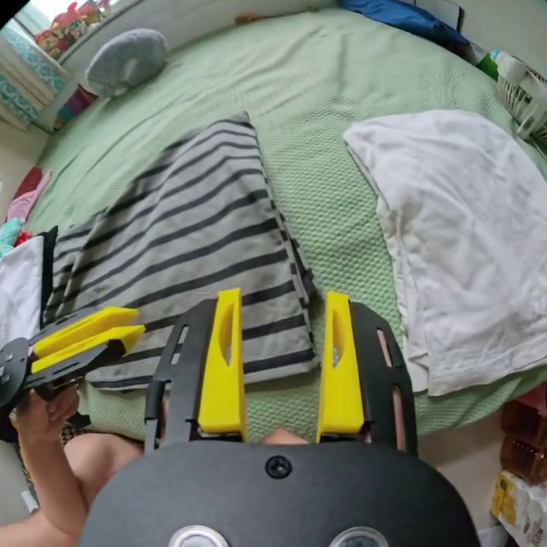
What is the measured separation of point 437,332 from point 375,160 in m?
0.217

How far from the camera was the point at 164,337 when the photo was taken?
274 millimetres

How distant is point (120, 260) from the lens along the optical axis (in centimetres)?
31.9

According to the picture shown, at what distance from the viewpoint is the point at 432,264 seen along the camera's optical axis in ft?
0.660

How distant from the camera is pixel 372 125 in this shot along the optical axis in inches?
10.25

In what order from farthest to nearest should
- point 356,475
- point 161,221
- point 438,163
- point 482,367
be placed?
point 161,221 → point 438,163 → point 482,367 → point 356,475

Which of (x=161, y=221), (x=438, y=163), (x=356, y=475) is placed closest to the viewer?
(x=356, y=475)

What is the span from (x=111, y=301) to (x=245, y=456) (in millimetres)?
375

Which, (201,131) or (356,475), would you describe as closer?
(356,475)

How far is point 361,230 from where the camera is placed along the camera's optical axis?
25.3cm

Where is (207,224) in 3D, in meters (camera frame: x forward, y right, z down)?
(0.277, -0.085, -0.064)

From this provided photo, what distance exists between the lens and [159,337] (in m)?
0.276

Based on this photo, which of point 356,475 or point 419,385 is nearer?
point 356,475

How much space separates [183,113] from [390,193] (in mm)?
505

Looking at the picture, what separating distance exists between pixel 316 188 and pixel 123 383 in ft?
1.335

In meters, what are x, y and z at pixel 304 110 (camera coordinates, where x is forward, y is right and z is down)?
(0.323, 0.049, -0.281)

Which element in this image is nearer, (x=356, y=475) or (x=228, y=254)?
(x=356, y=475)

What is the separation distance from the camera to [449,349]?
177 mm

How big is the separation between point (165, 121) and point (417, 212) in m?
0.591

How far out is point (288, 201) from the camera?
0.913ft

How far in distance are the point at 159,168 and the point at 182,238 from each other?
15.6 cm

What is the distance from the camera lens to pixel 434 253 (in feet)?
0.655

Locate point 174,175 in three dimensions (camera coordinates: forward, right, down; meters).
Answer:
(0.305, -0.151, -0.151)
